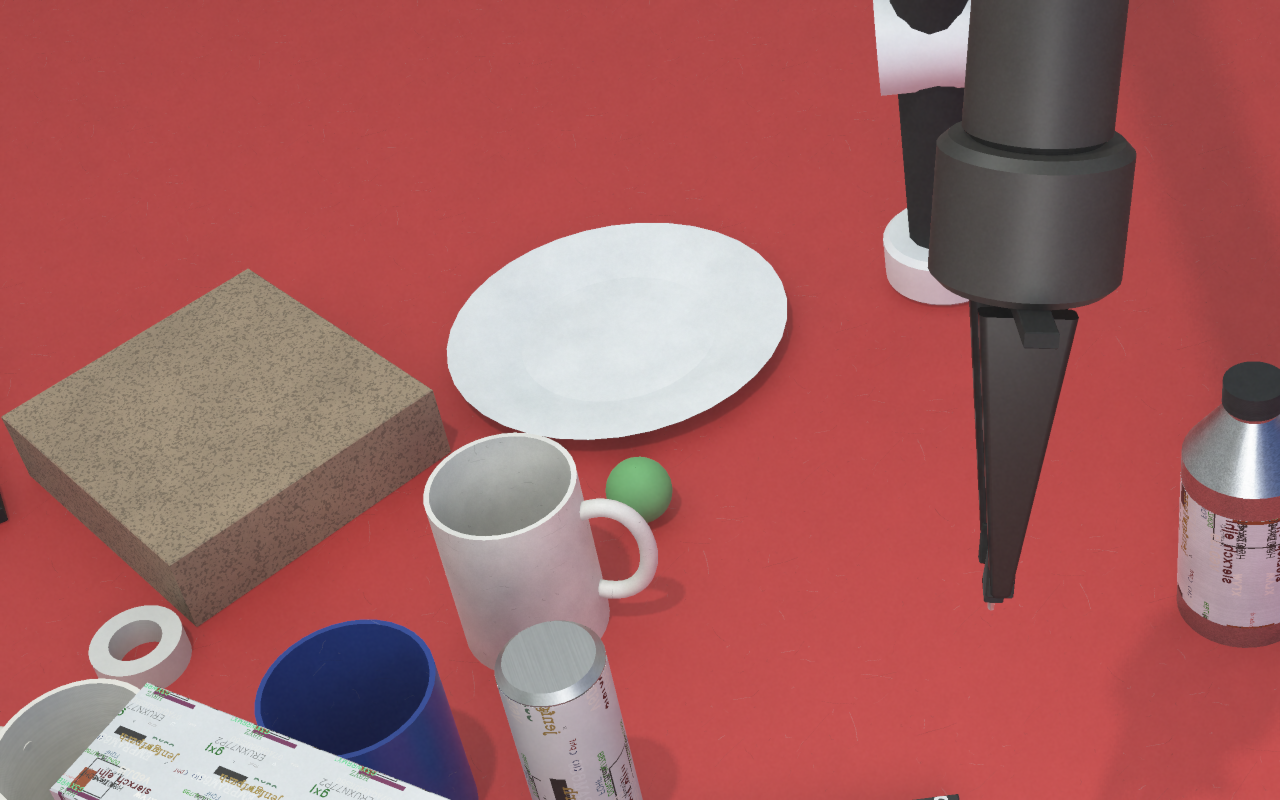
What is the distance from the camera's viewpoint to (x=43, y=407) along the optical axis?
1.24 m

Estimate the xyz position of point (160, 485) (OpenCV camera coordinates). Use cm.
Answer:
(-29.0, 5.2, 116.0)

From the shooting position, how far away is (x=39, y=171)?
157.8 centimetres

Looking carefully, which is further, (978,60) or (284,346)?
(284,346)

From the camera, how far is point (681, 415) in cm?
119.4

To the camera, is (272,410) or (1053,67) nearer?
(1053,67)

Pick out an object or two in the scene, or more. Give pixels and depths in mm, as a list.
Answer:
- plate [617, 331]: 1287 mm
- ball [641, 486]: 1120 mm

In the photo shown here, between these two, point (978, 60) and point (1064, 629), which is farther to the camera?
point (1064, 629)

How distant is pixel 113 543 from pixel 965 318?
559mm

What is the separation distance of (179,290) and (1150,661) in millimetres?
763

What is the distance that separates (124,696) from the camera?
3.161ft

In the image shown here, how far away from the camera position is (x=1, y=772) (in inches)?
37.04

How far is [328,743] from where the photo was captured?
1015 mm

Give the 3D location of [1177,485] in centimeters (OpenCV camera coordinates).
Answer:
(30.9, 4.9, 110.1)

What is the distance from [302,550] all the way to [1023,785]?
18.18 inches

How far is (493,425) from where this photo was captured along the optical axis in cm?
123.8

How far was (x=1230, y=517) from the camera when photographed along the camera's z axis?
3.110ft

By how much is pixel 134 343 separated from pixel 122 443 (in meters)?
0.10
